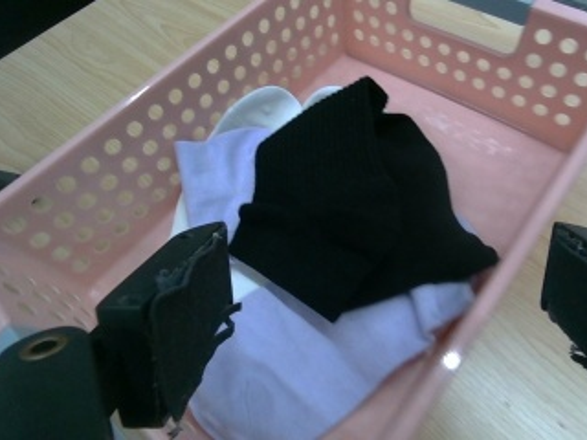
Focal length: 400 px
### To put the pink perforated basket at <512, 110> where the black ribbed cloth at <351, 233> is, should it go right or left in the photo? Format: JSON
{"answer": "left"}

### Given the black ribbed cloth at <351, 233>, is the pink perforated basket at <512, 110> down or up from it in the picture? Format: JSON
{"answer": "up"}

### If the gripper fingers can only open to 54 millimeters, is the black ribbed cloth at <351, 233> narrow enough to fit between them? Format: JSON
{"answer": false}

